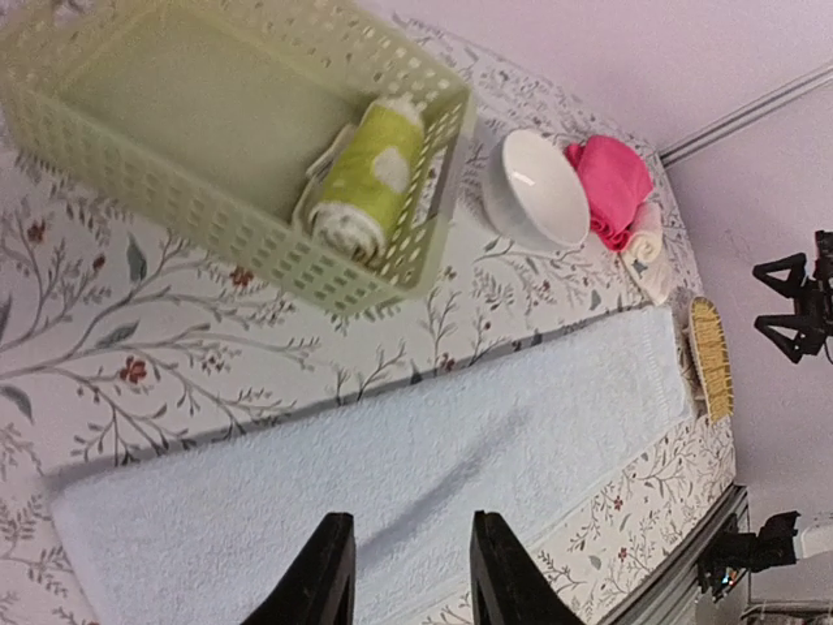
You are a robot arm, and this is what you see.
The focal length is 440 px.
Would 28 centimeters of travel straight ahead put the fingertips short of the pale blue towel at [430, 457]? No.
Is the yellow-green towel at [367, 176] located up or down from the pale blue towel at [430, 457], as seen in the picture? Up.
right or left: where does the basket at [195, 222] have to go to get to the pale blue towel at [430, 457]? Right.
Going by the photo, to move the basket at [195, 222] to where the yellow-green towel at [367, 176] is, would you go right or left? Right.
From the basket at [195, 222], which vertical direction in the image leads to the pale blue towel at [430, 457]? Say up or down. Down.
